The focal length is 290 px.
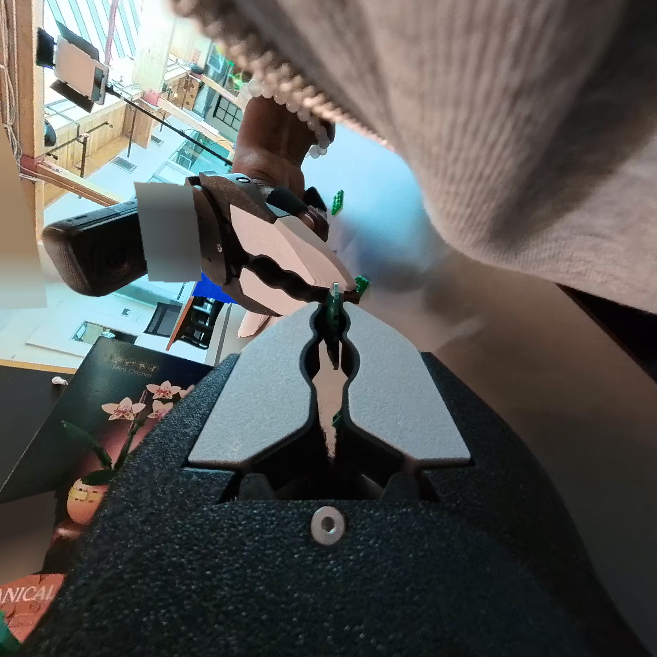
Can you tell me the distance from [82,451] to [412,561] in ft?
1.205

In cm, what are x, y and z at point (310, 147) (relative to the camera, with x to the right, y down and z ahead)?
(-1.6, -16.3, 25.7)

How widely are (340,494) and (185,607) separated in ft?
0.486

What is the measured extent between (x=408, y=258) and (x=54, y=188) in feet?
20.694

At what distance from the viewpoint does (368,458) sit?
0.231 ft

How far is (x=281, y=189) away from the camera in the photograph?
181 millimetres

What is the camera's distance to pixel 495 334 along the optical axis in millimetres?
127

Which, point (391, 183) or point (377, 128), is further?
point (391, 183)

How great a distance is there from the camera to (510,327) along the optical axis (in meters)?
0.122

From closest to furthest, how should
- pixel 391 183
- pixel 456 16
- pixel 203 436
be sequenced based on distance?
1. pixel 456 16
2. pixel 203 436
3. pixel 391 183

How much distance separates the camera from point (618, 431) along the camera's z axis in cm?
8.5

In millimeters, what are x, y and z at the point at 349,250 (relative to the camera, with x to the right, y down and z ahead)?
(21, -77, 281)

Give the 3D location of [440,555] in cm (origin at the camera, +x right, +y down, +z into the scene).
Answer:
(1.8, 3.6, 4.6)

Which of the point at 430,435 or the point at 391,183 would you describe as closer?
the point at 430,435

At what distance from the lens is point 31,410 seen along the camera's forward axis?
0.388 metres

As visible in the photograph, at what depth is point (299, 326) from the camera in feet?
0.356

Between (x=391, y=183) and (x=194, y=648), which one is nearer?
(x=194, y=648)

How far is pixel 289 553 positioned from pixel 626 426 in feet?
0.329

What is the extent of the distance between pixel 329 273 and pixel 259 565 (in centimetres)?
12.7

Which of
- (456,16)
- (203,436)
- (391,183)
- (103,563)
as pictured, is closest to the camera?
(456,16)

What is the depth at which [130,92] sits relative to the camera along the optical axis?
483.1cm

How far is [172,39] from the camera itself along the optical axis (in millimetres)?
4701

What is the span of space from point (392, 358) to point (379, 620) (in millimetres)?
62
